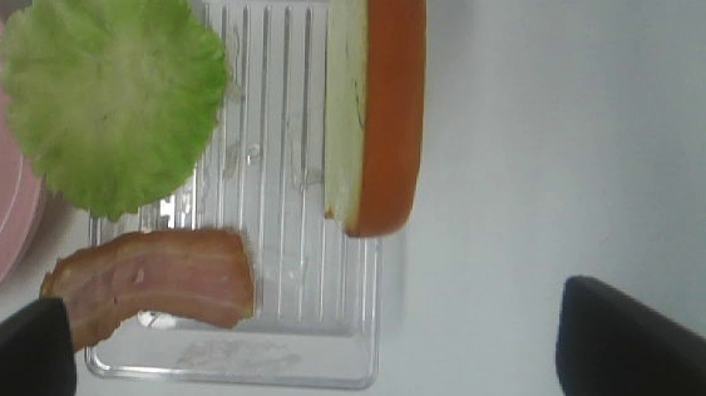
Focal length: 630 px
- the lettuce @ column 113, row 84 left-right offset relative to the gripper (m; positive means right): -0.083
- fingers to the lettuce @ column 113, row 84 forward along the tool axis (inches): 7.1
